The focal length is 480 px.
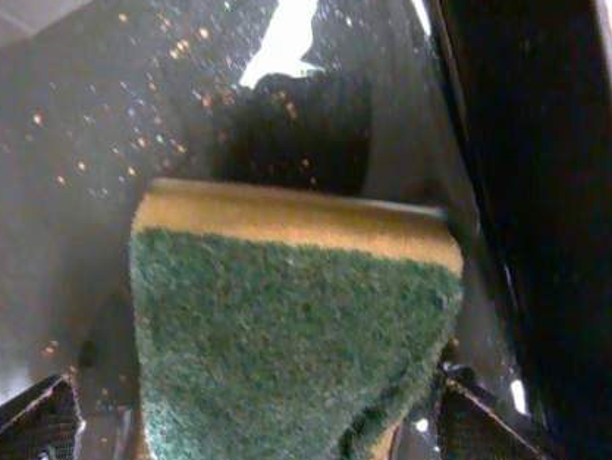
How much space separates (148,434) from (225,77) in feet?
0.226

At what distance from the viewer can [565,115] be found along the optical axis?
67mm

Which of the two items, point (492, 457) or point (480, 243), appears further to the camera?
point (480, 243)

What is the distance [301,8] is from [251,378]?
0.224 ft

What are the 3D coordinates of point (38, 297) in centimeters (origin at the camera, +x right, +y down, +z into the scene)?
(-5.8, 1.5, 9.8)

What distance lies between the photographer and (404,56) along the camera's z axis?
92 millimetres

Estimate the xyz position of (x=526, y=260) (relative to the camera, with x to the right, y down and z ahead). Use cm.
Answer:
(3.9, 0.6, 9.1)

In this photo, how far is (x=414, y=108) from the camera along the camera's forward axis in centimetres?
9.4

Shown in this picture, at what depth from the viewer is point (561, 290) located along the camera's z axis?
3.26 inches

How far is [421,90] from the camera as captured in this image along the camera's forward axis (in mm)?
94

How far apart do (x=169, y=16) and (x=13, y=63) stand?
0.033 meters

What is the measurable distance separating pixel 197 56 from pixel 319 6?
0.025 meters

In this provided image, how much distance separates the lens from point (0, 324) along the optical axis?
0.099 m

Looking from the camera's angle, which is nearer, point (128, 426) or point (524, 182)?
point (524, 182)

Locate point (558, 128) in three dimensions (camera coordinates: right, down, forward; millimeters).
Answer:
(35, -14, 69)

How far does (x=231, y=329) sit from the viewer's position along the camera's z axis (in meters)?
0.076

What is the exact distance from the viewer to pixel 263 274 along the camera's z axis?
74 mm

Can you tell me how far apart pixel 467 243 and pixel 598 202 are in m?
0.033

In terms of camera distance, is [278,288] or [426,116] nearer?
[278,288]

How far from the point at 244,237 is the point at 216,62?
0.040 meters

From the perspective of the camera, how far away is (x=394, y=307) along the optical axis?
7.7 cm
